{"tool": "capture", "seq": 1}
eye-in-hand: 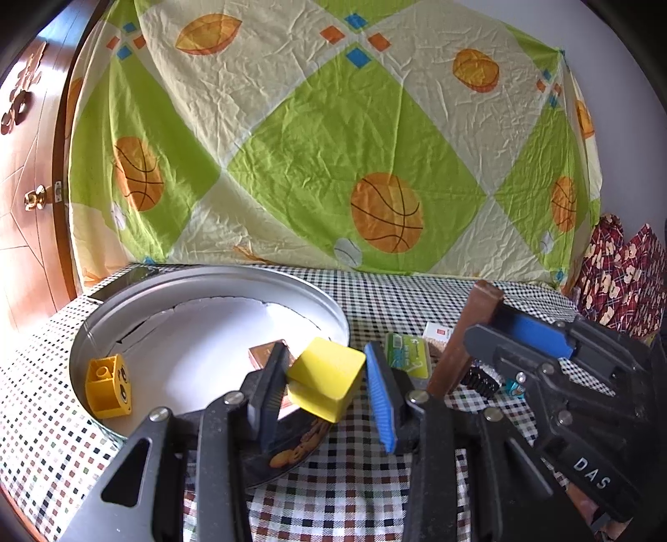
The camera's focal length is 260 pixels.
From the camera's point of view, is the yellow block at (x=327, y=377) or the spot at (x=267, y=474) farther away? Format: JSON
{"result": "spot at (x=267, y=474)"}
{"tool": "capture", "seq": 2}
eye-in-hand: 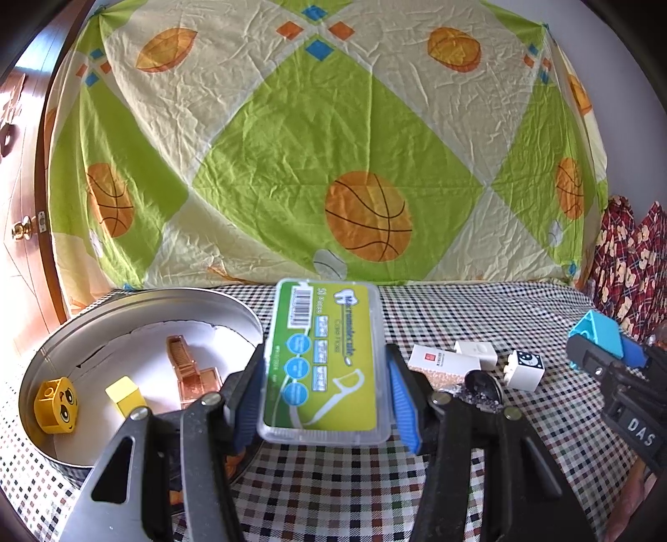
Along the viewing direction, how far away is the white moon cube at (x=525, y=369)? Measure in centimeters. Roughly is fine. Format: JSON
{"result_cm": 19}
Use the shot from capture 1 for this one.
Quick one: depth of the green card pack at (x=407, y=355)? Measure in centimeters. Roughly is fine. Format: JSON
{"result_cm": 25}
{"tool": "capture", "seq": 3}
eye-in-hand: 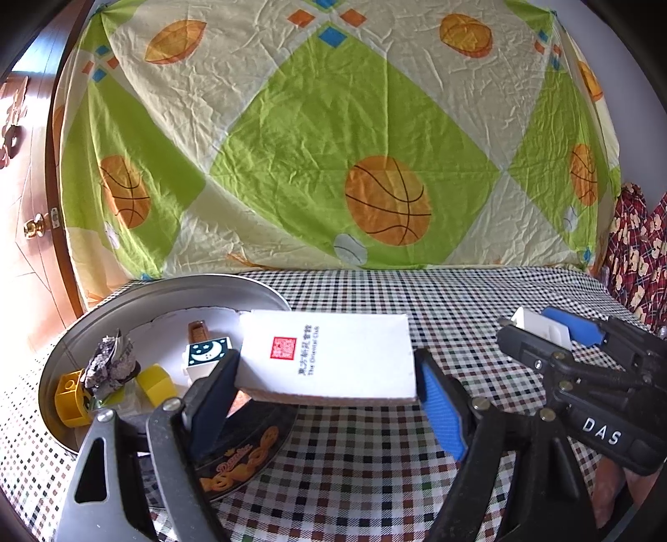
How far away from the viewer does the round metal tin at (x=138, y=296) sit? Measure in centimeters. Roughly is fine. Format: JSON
{"result_cm": 27}
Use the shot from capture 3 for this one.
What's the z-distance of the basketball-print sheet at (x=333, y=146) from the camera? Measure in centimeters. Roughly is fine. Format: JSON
{"result_cm": 36}
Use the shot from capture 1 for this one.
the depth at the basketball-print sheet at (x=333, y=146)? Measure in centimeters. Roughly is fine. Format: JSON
{"result_cm": 40}
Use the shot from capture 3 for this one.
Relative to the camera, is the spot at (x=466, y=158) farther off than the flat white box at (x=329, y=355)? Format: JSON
{"result": true}
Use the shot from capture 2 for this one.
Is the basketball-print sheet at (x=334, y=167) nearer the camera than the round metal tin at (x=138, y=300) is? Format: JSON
{"result": false}
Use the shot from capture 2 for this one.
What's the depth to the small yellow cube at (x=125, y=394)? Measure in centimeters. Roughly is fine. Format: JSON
{"result_cm": 15}
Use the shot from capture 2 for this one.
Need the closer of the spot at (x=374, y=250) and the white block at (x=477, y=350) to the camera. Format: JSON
{"result": "white block at (x=477, y=350)"}
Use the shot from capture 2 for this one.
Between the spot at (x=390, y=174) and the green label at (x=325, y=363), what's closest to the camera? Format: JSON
{"result": "green label at (x=325, y=363)"}
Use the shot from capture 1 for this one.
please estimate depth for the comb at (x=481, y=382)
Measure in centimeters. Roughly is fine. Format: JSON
{"result_cm": 22}
